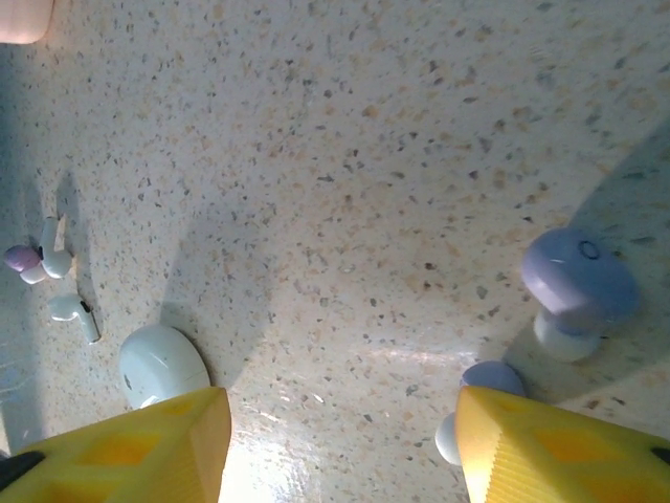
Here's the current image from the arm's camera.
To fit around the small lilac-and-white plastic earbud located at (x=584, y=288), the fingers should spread 2.0 centimetres.
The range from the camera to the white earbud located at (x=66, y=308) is 22.4 centimetres.
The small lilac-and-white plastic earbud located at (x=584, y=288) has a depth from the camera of 7.4 centimetres.
